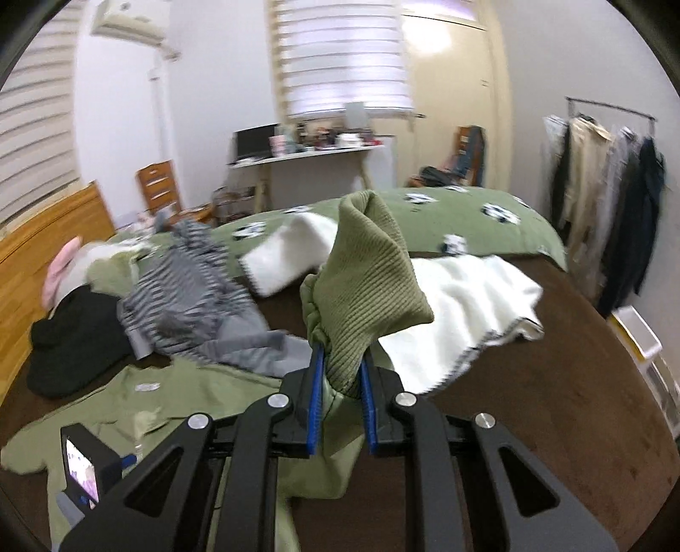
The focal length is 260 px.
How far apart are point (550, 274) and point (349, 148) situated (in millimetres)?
1364

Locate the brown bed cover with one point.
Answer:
(553, 404)

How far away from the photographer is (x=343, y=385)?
0.337ft

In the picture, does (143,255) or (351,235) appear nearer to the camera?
(351,235)

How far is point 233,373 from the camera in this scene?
0.436 meters

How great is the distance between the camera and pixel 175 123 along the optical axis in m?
1.629

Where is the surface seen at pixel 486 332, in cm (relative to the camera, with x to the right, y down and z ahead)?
(27.7, 9.1, 42.8)

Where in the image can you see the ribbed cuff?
[370, 289]

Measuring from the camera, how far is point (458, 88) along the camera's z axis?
5.069 feet

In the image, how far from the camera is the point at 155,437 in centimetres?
32.2

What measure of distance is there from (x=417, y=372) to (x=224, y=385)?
13.43 inches

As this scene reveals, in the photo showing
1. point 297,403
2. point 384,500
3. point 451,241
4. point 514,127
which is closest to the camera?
point 297,403

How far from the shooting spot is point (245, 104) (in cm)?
163.9

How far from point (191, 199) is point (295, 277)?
195.8 cm

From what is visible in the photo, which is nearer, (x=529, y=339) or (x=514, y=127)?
(x=529, y=339)

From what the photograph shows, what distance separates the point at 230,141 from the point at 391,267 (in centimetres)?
224.2

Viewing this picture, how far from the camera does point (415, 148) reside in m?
1.864

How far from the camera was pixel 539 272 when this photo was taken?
59.7cm

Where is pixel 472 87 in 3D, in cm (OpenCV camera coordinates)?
(113.3, -166.1, 152.4)
